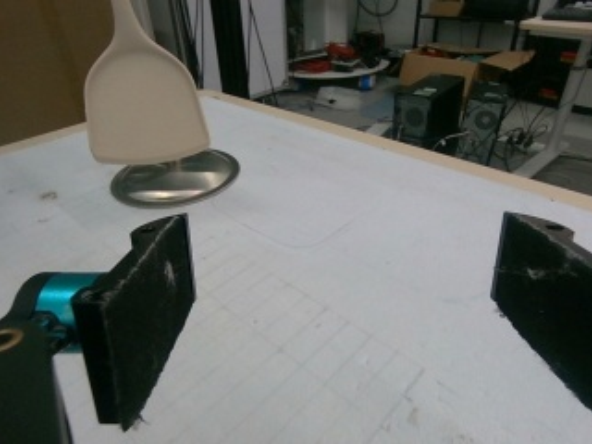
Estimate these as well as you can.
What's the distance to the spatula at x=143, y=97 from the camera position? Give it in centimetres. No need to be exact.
41
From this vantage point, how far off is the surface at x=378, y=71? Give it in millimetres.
3046
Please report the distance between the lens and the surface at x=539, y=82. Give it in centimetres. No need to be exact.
241
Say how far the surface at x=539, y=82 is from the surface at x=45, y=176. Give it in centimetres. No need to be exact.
274
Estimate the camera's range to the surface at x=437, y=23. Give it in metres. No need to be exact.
3.17
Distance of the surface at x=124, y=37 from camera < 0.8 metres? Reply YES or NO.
YES
